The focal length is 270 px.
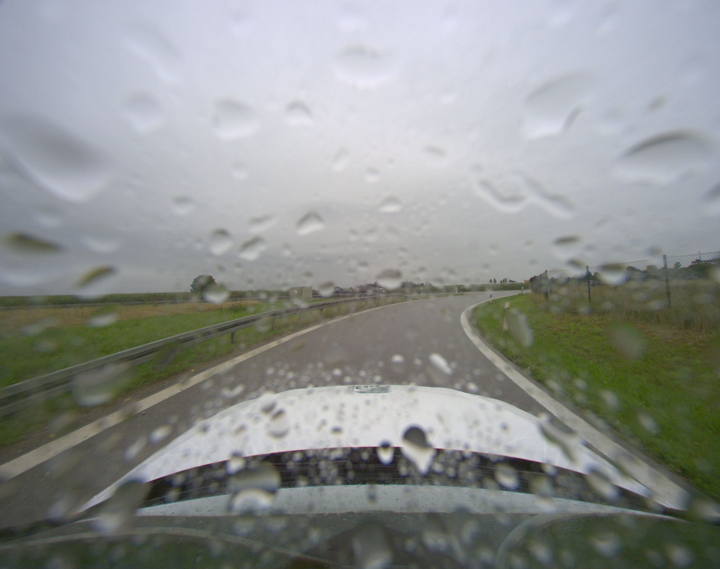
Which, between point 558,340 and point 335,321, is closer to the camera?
point 558,340

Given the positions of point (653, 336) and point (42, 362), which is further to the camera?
point (653, 336)

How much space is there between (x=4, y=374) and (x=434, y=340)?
8138 mm

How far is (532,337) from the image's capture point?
7.80 meters

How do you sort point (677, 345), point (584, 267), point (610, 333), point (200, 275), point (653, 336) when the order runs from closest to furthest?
1. point (677, 345)
2. point (653, 336)
3. point (610, 333)
4. point (584, 267)
5. point (200, 275)

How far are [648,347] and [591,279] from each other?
179 inches

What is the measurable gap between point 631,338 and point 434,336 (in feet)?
14.7

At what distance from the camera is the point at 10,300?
105ft

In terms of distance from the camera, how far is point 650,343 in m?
5.72

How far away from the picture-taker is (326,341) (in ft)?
23.4

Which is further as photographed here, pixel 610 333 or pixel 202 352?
pixel 610 333

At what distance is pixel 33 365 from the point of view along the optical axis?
185 inches

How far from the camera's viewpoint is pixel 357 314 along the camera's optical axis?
44.7 ft

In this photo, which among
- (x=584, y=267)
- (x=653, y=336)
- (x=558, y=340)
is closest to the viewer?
(x=653, y=336)

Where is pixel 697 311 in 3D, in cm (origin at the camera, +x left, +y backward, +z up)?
(-728, -590, -62)

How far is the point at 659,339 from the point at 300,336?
8.41 meters

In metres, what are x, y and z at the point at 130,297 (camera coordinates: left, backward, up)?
(31.26, -35.91, -1.89)

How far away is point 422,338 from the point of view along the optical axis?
24.7 feet

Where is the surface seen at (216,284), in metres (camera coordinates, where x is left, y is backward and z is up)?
(42.19, -76.73, -0.44)

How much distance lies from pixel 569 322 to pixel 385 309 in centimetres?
879

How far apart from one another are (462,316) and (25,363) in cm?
1357

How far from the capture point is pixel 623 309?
7.91 m

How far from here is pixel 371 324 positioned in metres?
10.3
